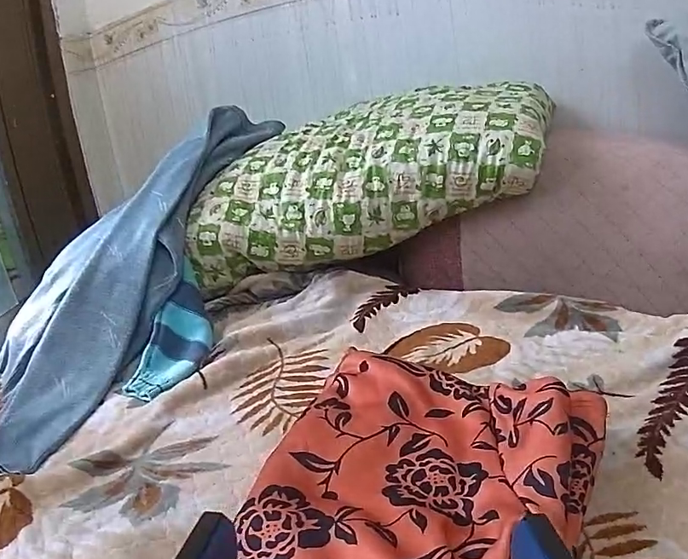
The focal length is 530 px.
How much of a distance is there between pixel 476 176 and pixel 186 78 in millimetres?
804

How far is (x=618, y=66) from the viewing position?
2.642ft

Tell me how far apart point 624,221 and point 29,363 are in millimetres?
814

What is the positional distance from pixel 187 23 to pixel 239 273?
718 millimetres

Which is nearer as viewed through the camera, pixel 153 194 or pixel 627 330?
pixel 627 330

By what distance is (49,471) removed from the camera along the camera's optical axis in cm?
44.7

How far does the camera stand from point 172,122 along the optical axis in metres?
1.196

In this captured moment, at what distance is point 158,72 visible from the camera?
1146 millimetres

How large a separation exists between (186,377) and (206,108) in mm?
768

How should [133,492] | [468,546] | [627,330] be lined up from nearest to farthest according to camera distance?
[468,546] < [133,492] < [627,330]

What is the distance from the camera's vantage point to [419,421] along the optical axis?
40.4cm

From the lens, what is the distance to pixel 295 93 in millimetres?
1062

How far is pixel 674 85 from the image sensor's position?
0.772 meters

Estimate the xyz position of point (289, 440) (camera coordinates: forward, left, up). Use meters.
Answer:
(0.387, 0.043, -0.122)

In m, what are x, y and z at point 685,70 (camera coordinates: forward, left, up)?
(0.659, -0.524, 0.363)

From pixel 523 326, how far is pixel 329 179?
313 mm

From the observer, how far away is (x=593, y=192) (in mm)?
657

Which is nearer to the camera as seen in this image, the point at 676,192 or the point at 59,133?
the point at 676,192

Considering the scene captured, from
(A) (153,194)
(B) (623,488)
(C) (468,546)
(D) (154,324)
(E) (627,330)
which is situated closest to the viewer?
(C) (468,546)

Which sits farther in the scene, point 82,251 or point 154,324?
point 82,251

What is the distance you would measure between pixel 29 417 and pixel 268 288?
36.7cm

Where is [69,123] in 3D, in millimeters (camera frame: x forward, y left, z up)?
(1152, 682, 421)

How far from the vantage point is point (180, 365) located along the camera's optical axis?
61.0 centimetres
